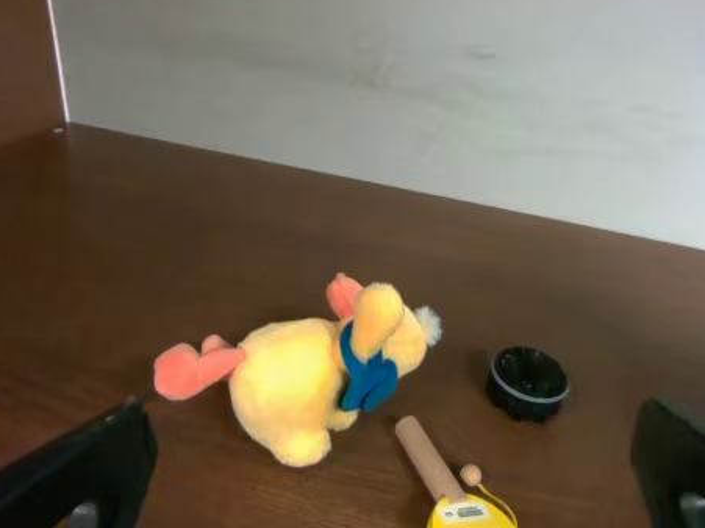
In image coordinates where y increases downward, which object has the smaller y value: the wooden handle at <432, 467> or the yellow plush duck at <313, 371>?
the yellow plush duck

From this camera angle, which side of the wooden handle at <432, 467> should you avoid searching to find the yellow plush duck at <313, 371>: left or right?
right

